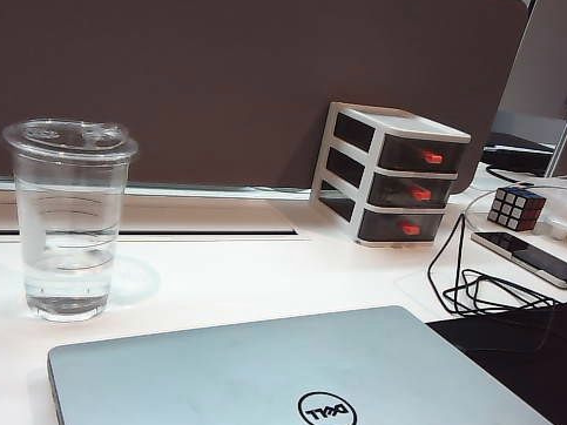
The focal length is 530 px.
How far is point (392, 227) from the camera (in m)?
0.724
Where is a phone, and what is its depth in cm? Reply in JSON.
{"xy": [542, 264], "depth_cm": 74.1}
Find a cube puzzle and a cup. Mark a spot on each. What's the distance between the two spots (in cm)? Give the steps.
Cube puzzle: at (517, 207), depth ≈ 89.6 cm
Cup: at (71, 164), depth ≈ 37.1 cm
Gap in the image plane ≈ 55.9 cm
Depth gap = 89.6 − 37.1 = 52.5 cm
Straight-line distance = √(gap in the image plane² + depth gap²) = √(55.9² + 52.5²) = 76.7 cm
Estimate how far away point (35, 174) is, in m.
0.373
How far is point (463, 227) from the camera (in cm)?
86.4
